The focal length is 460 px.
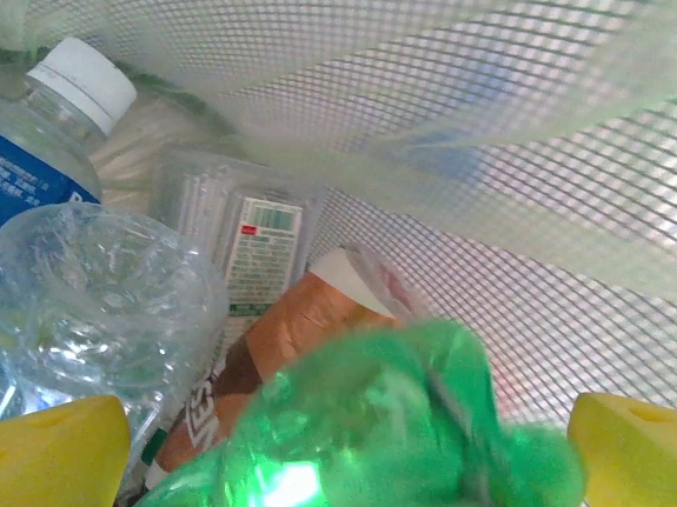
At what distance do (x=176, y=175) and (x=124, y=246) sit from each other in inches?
1.80

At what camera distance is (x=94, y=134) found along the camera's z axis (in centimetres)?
16.8

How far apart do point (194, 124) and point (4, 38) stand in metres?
0.075

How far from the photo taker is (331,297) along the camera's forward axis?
12.8 centimetres

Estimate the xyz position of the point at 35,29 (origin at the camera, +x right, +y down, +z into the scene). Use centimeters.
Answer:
(-10.0, -7.4, 15.0)

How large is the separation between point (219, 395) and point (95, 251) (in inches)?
2.19

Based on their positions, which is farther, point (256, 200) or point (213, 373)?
point (256, 200)

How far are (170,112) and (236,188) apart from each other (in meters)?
0.070

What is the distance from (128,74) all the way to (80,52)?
0.084 ft

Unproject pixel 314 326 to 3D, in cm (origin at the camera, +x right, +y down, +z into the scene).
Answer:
(-0.7, 2.0, 12.8)

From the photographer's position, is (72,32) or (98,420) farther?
(72,32)

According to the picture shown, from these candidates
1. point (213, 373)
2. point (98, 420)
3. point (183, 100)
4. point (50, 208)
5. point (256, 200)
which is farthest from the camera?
point (183, 100)

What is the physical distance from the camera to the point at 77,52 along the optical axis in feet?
0.526

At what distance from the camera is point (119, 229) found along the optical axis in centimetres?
13.1

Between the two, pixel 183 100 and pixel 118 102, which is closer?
pixel 118 102

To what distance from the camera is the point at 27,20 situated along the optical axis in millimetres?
143

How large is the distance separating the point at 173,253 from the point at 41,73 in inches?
3.26

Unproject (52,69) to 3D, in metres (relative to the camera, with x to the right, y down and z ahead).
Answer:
(-0.100, -0.064, 0.159)

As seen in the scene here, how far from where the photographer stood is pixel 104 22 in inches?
5.74

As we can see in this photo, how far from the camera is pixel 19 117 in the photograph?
0.147m

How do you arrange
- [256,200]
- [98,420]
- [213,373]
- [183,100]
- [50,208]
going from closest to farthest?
[98,420] < [50,208] < [213,373] < [256,200] < [183,100]

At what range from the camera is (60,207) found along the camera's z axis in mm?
123

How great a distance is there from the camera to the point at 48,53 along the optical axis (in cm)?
17.0
